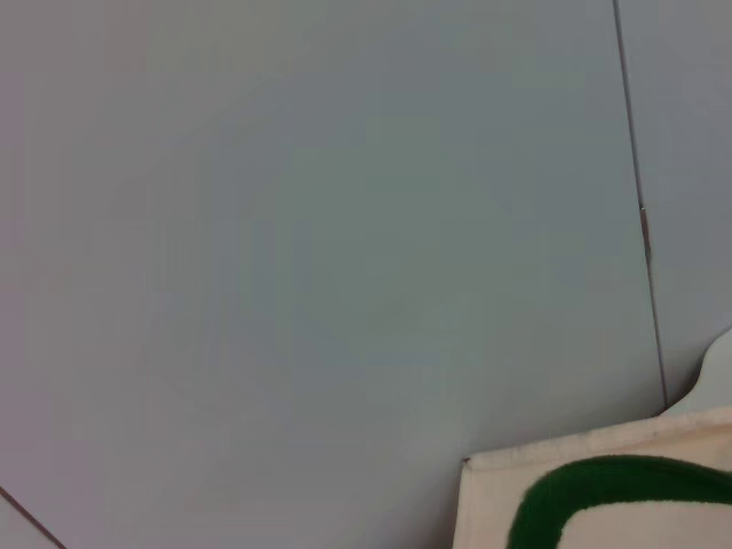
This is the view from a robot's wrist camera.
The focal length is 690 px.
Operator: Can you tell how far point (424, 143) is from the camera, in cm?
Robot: Depth: 36.6 centimeters.
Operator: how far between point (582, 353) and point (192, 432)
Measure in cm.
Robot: About 27.1 centimeters apart.
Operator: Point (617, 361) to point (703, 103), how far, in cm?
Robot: Roughly 18.6 centimeters in a straight line.
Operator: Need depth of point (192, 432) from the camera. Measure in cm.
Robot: Close to 38.2 centimeters.
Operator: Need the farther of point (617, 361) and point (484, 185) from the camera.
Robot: Point (617, 361), I'd say.
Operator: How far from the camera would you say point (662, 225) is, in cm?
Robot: I'd say 46.4 centimeters.
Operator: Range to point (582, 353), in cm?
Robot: Depth: 48.9 centimeters.
